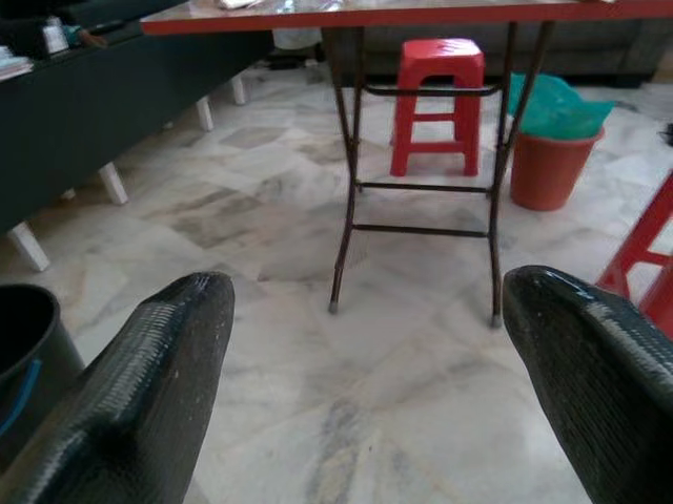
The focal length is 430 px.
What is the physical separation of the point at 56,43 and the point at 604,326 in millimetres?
1563

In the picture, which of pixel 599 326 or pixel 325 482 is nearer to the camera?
pixel 599 326

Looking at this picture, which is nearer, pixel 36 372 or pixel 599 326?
pixel 599 326

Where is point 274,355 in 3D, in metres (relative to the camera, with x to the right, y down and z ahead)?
(-0.157, 0.254, 1.039)

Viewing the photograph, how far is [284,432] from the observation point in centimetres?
88.0

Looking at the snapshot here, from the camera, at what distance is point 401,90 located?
43.71 inches

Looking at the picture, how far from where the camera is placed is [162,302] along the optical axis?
7.6cm

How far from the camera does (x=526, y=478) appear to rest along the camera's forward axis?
781 mm

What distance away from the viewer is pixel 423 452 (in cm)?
83.2

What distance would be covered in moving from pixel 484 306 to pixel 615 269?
0.341m

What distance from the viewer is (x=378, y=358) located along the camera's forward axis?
40.04 inches

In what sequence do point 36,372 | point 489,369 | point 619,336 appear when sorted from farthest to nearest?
point 489,369, point 36,372, point 619,336

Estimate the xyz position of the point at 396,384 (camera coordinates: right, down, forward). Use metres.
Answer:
(0.128, 0.300, 0.956)

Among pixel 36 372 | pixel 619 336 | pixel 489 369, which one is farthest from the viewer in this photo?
pixel 489 369

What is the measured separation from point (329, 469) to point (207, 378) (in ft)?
2.727

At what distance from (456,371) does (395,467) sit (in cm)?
26.9

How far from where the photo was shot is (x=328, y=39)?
873 millimetres

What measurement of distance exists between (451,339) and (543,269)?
39.80 inches

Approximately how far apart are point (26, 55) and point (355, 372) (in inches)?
48.98

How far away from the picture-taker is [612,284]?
1.109 meters

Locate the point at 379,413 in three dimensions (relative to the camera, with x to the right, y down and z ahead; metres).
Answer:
(0.083, 0.344, 0.903)

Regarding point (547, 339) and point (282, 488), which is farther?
point (282, 488)

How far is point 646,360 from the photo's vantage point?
0.199 feet
